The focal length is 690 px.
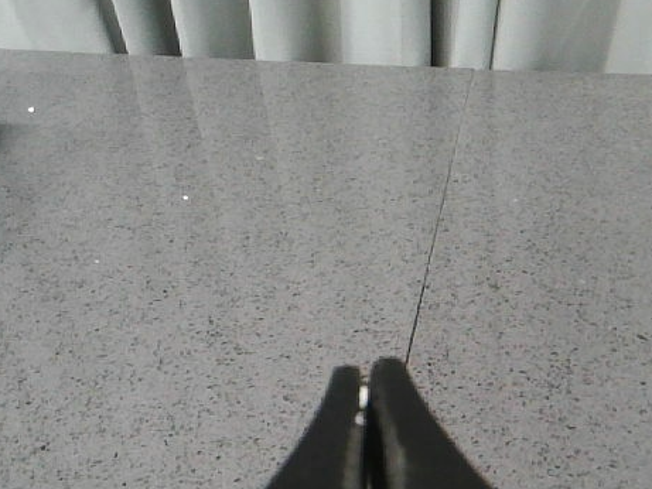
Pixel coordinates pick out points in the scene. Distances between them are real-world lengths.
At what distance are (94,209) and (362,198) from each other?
0.20 meters

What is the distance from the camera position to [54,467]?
13.52 inches

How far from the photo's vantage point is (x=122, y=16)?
75.6 cm

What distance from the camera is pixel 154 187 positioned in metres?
0.54

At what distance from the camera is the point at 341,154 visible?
0.56 metres

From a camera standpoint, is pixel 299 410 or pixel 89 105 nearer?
pixel 299 410

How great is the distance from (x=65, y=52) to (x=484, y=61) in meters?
0.45

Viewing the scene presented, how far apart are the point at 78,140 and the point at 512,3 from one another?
0.41 m

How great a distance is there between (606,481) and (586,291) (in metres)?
0.13

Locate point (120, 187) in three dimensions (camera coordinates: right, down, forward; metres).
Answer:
(-0.157, -0.044, 0.546)

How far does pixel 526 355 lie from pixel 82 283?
277 mm

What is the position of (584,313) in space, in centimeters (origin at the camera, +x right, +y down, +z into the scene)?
(14.8, 3.9, 39.3)

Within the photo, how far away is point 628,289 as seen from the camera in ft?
1.33

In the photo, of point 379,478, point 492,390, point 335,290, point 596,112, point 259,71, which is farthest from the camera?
point 259,71

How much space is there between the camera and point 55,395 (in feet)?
1.25

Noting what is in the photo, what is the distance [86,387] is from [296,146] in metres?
0.27

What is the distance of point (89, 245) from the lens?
487mm

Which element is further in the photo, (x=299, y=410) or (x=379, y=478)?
(x=299, y=410)

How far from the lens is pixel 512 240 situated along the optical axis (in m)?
0.45

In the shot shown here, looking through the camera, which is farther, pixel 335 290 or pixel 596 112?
pixel 596 112

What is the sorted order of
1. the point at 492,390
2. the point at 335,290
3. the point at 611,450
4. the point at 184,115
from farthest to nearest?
the point at 184,115, the point at 335,290, the point at 492,390, the point at 611,450

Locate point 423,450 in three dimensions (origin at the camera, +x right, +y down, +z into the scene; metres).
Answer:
(0.012, 0.025, 0.084)

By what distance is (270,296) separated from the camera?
429mm
